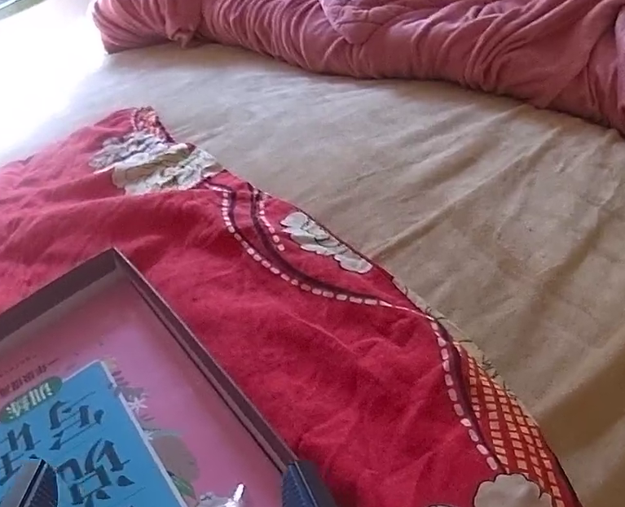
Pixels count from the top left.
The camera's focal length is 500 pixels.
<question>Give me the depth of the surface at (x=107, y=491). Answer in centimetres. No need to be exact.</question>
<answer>22 cm</answer>
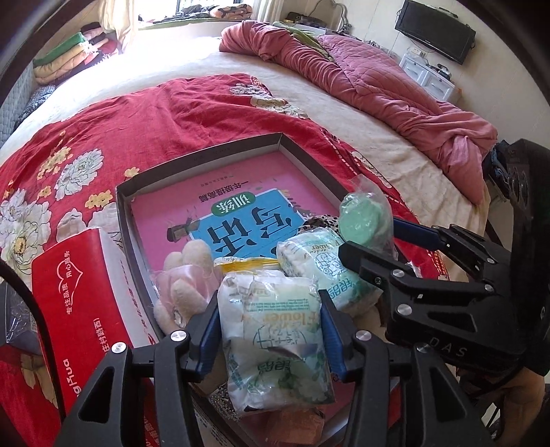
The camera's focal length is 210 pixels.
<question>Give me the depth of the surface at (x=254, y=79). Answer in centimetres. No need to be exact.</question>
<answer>47 cm</answer>
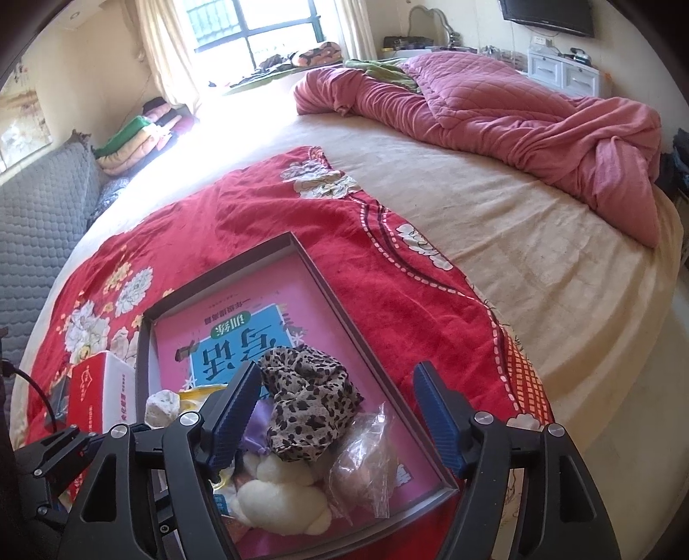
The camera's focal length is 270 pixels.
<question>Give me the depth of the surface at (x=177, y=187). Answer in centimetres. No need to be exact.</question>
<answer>67 cm</answer>
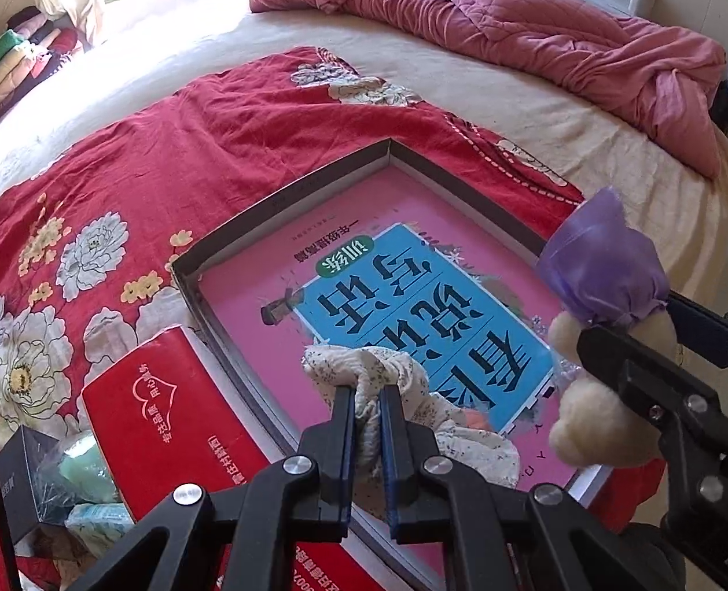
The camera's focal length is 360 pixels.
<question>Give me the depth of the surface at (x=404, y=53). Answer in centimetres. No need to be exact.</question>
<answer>53 cm</answer>
